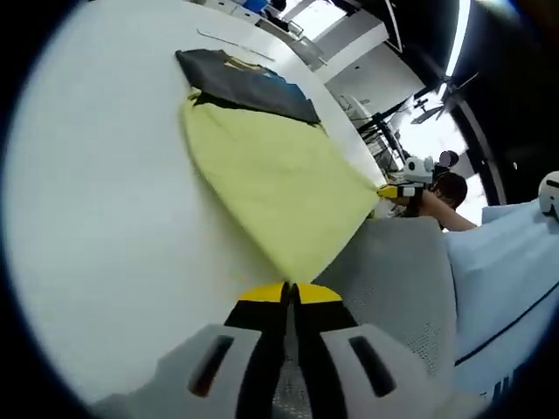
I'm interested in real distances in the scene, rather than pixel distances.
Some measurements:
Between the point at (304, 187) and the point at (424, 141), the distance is 4675 millimeters.
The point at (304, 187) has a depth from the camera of 240 millimeters.
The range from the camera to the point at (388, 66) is 3369 millimeters.
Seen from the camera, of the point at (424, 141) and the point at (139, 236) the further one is the point at (424, 141).
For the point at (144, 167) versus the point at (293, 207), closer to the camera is the point at (144, 167).
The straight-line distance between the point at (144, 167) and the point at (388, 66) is 5667 millimeters.
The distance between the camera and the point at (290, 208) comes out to 203 millimeters.
